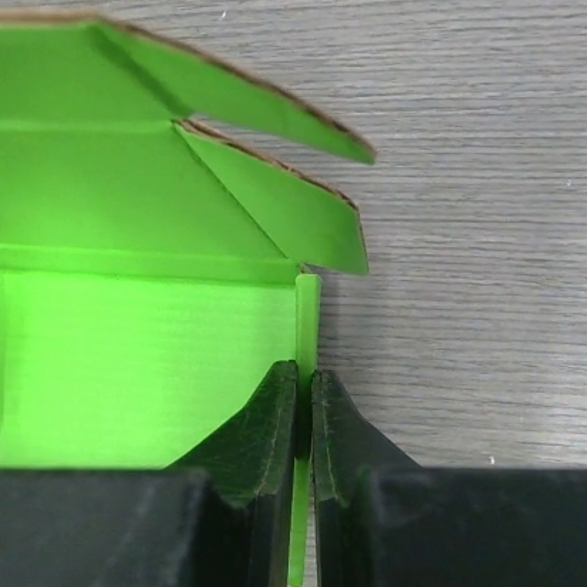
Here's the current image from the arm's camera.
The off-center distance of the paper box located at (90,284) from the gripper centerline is 7cm to the left.
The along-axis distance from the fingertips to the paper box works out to 4cm.
